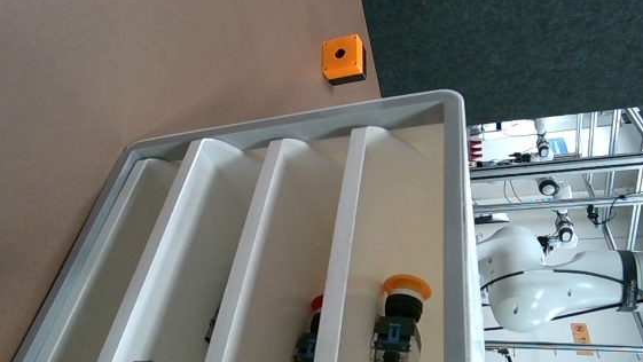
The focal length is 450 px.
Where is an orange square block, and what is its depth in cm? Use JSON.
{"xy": [345, 54], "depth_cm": 88.5}
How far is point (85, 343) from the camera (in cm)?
29.8
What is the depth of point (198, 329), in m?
0.331
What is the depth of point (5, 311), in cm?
28.9
